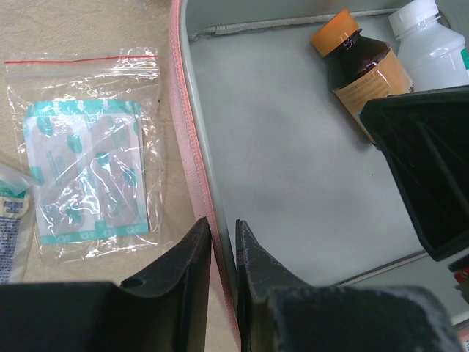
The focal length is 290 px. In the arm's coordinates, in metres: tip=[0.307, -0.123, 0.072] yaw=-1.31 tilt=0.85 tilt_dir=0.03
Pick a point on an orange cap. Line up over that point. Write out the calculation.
Orange cap: pixel (342, 26)
Where the gripper would land: (223, 225)
Offset right in the picture ≈ 0.084 m
Offset up in the picture ≈ 0.125 m
Picture right, in the arm's axes = (cos(yaw), sin(yaw)) = (cos(-1.31), sin(-1.31)) = (0.258, -0.966)
Picture up, in the arm's axes = (-sin(yaw), cos(yaw)) = (0.966, 0.258)
Move = offset right × picture right + offset up × picture up = 0.084 × (0.258, -0.966) + 0.125 × (0.966, 0.258) = (0.142, -0.049) m
Goal = tip + move = (0.307, -0.123) + (0.142, -0.049) = (0.449, -0.172) m
Length of the move = √(0.142² + (-0.049)²) = 0.150 m
Lined up to begin with (within 0.02 m)? 0.150 ≥ 0.02, so no
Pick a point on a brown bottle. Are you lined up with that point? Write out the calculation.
Brown bottle: pixel (365, 71)
Where the gripper would land: (223, 225)
Offset right in the picture ≈ 0.095 m
Offset up in the picture ≈ 0.094 m
Picture right, in the arm's axes = (cos(yaw), sin(yaw)) = (cos(-1.31), sin(-1.31)) = (0.258, -0.966)
Picture up, in the arm's axes = (-sin(yaw), cos(yaw)) = (0.966, 0.258)
Move = offset right × picture right + offset up × picture up = 0.095 × (0.258, -0.966) + 0.094 × (0.966, 0.258) = (0.115, -0.068) m
Goal = tip + move = (0.307, -0.123) + (0.115, -0.068) = (0.422, -0.191) m
Length of the move = √(0.115² + (-0.068)²) = 0.134 m
Lined up (within 0.02 m)? 0.134 ≥ 0.02, so no
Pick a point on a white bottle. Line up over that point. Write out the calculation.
White bottle: pixel (432, 54)
Where the gripper would land: (223, 225)
Offset right in the picture ≈ 0.153 m
Offset up in the picture ≈ 0.111 m
Picture right, in the arm's axes = (cos(yaw), sin(yaw)) = (cos(-1.31), sin(-1.31)) = (0.258, -0.966)
Picture up, in the arm's axes = (-sin(yaw), cos(yaw)) = (0.966, 0.258)
Move = offset right × picture right + offset up × picture up = 0.153 × (0.258, -0.966) + 0.111 × (0.966, 0.258) = (0.147, -0.119) m
Goal = tip + move = (0.307, -0.123) + (0.147, -0.119) = (0.454, -0.242) m
Length of the move = √(0.147² + (-0.119)²) = 0.189 m
Lined up to begin with (within 0.02 m)? 0.189 ≥ 0.02, so no
